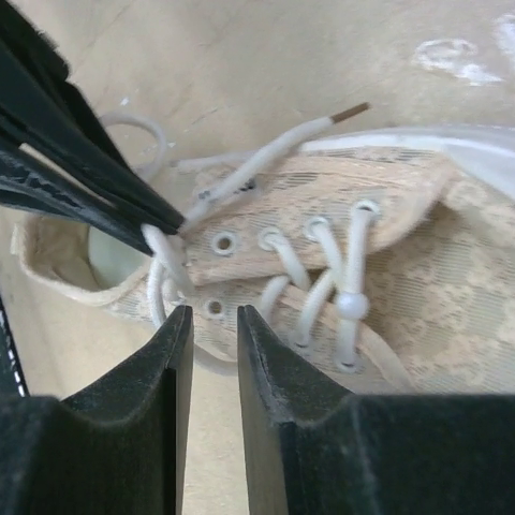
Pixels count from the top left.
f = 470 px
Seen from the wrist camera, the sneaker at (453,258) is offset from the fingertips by 0.07 metres to the right.
